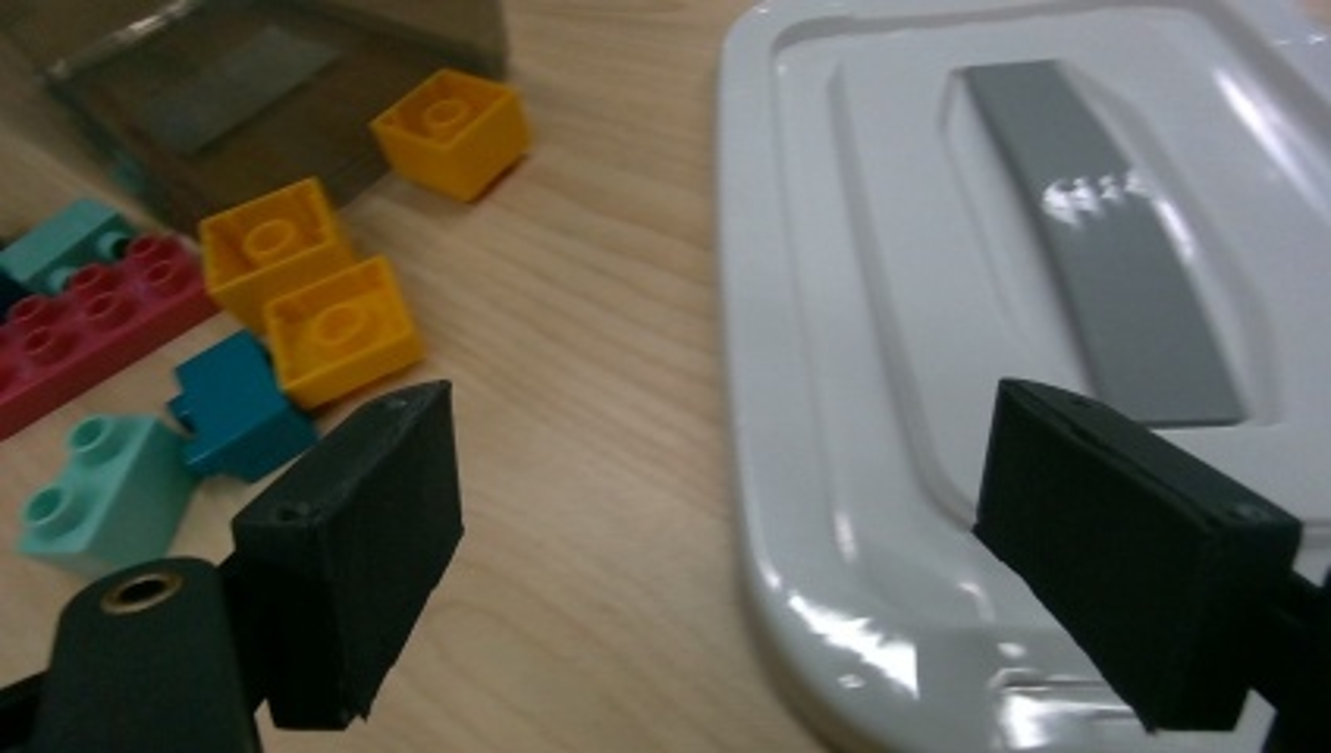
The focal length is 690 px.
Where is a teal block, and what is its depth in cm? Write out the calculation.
Pixel: (105, 516)
Opposite edges: (76, 572), (145, 417)
Size in the image = √((145 - 76)² + (572 - 417)²) = 170 px
True size ≈ 3.3 cm
Depth = focal length · true size / size in the image = 690 · 3.3 / 170 = 13.4 cm
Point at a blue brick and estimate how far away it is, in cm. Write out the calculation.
Pixel: (233, 409)
Opposite edges: (185, 443), (276, 386)
Size in the image = √((276 - 185)² + (443 - 386)²) = 107 px
True size ≈ 2.2 cm
Depth = focal length · true size / size in the image = 690 · 2.2 / 107 = 14.2 cm
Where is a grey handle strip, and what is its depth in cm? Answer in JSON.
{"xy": [1163, 381], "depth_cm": 13.9}
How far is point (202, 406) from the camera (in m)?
0.152
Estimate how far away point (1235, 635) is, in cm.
6.1
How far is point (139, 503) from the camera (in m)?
0.142
